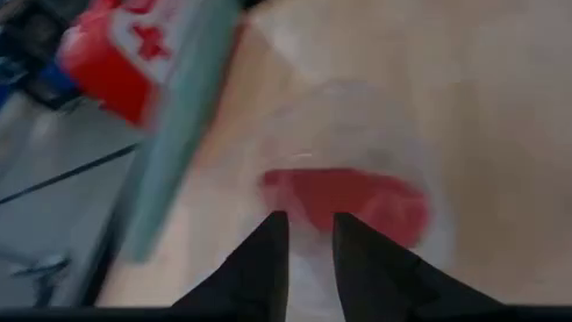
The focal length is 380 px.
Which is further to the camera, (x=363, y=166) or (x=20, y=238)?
(x=20, y=238)

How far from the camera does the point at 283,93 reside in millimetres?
410

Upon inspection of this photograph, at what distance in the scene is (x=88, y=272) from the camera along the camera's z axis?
40.4 centimetres

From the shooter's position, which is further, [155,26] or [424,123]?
[155,26]

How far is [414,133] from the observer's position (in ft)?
0.929

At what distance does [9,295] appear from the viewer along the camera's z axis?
7.282 feet

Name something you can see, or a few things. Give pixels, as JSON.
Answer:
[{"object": "lid", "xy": [183, 105]}, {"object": "bandage", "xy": [350, 198]}]

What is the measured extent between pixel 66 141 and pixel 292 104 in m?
3.564

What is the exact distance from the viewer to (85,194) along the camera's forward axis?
97.91 inches

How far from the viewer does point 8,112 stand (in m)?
3.919

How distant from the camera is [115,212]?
0.448 meters

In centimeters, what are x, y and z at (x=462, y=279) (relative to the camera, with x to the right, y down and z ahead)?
(9.8, 6.6, 21.0)

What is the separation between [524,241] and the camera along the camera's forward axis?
203mm

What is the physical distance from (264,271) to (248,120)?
14.18 inches

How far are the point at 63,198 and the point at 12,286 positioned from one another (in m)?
0.649

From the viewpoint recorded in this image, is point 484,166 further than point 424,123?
No

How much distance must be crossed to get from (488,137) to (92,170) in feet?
9.346

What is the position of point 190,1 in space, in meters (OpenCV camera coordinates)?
(-0.119, -0.198, 0.466)
